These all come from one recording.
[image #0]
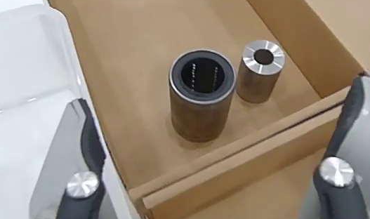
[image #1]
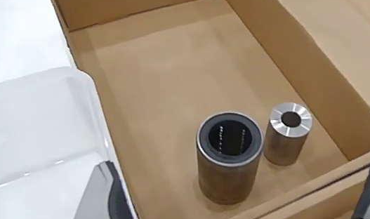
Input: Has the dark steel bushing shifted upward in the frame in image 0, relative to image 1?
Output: Yes.
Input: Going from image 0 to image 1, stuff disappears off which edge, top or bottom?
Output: Bottom.
